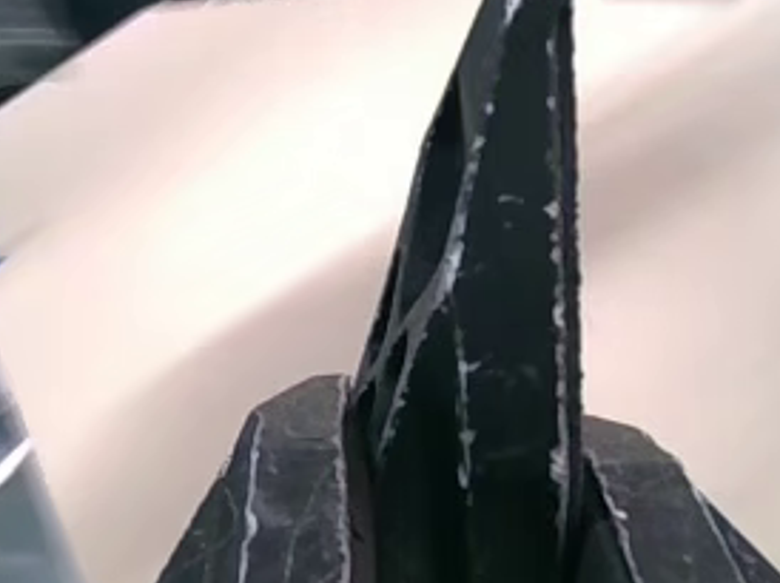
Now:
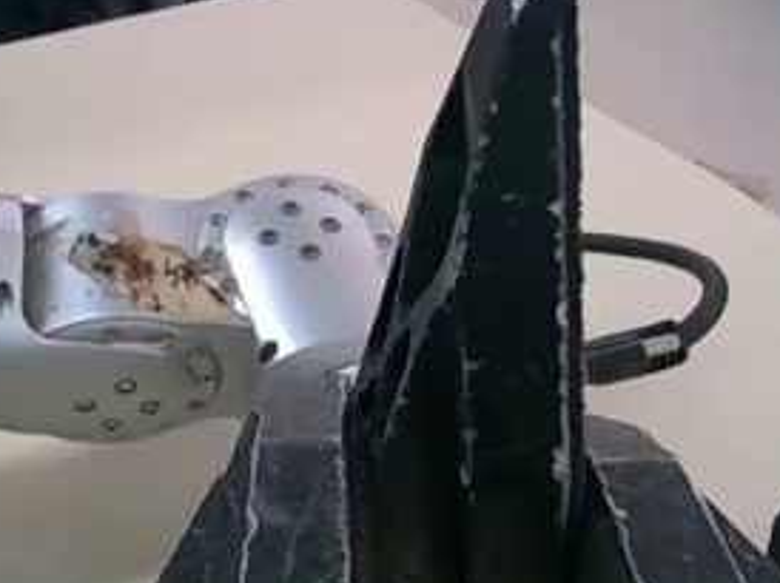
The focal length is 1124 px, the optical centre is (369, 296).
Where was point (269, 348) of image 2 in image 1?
hidden
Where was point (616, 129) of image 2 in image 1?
out of view
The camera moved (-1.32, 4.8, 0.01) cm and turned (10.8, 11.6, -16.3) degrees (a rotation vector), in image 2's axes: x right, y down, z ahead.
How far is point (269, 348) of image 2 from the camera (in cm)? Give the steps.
Match in image 1: hidden, so can't triangulate
Depth by eye ~ 26.8 cm
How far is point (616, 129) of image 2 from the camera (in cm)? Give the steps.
Match in image 1: out of view, so can't triangulate
Depth by eye ~ 51.0 cm
